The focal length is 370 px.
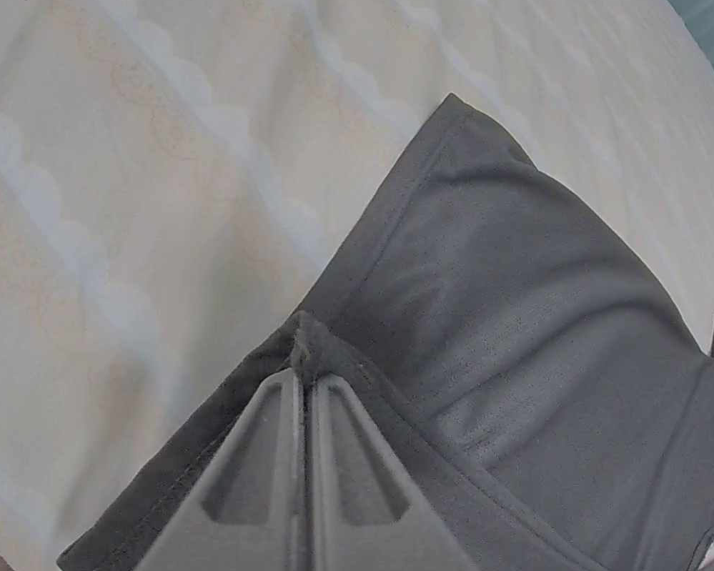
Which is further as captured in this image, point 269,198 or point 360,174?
point 360,174

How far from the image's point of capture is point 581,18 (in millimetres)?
304

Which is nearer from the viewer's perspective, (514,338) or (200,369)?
(200,369)

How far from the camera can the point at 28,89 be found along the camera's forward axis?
0.10 meters

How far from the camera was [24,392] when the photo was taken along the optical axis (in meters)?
0.10

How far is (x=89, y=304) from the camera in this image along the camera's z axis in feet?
0.36

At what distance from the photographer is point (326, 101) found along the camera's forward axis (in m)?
0.16

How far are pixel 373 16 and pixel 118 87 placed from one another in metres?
0.15

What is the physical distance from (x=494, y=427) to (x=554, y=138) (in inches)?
7.46

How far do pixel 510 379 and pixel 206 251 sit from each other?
148 millimetres

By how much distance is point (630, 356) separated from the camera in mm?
229

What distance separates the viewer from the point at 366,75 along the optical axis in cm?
16.9

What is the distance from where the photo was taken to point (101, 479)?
4.24 inches

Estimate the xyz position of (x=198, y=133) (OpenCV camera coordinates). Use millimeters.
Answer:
(-63, -58, 129)

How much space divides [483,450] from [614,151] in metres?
0.26

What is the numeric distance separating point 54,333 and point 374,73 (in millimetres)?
184

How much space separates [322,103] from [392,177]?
0.05m

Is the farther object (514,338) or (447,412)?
(514,338)

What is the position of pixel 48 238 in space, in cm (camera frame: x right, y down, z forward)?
(-10.7, -1.1, 10.3)

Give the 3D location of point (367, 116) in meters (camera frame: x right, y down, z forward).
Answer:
(0.007, -0.080, 0.167)

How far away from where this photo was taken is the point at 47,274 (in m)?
0.10
